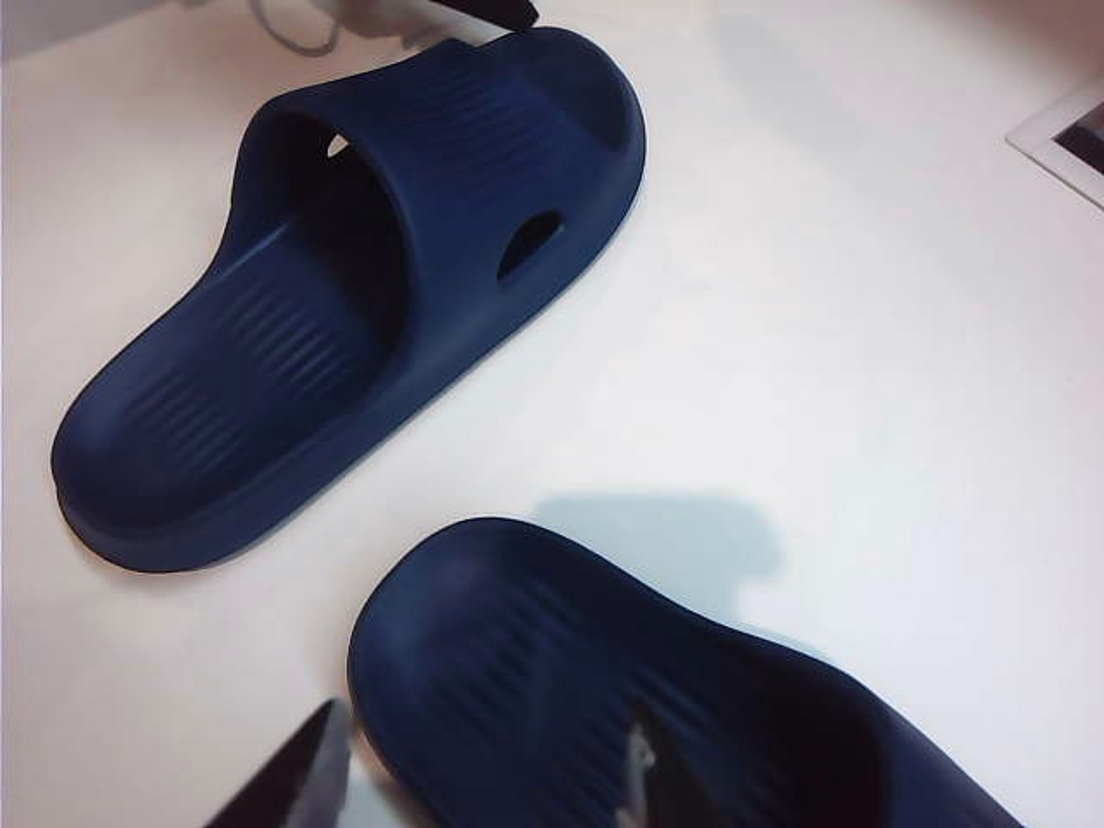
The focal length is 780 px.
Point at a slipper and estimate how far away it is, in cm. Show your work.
Pixel: (382, 259)
Edge pixels: (58, 491), (596, 48)
Apparent size = √((596 - 58)² + (491 - 48)²) = 697 px
True size ≈ 27.5 cm
Distance = focal length × true size / apparent size = 780 × 27.5 / 697 = 30.8 cm
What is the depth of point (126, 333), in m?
0.338
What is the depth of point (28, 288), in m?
0.356
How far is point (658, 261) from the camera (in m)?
0.327
